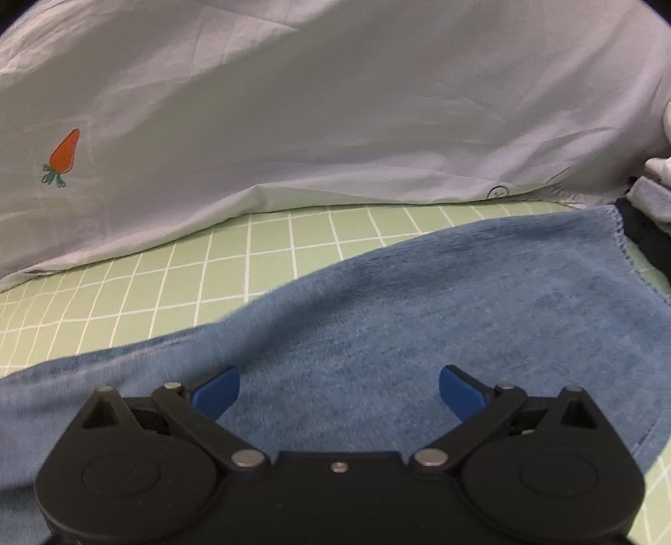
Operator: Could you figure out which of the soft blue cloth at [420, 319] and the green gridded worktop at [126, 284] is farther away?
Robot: the green gridded worktop
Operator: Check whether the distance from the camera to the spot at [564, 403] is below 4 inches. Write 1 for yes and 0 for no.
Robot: 1
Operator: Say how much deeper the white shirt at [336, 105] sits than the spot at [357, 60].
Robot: around 1.1 inches
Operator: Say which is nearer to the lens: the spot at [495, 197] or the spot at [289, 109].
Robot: the spot at [289, 109]
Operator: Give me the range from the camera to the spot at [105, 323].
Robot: around 7.9 inches
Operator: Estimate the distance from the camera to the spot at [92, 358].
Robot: around 6.3 inches
